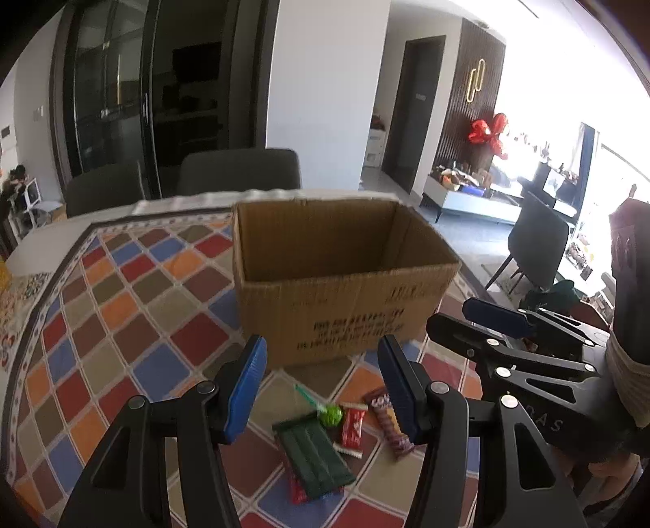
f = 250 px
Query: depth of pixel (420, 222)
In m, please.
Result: ~0.307 m.
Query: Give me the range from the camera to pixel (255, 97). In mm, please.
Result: ~1066 mm.
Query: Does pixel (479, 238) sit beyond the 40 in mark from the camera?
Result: Yes.
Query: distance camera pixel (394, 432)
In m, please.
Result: ~0.231 m.
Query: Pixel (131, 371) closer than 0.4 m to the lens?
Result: Yes.
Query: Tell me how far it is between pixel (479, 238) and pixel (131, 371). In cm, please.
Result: ~281.9 cm.
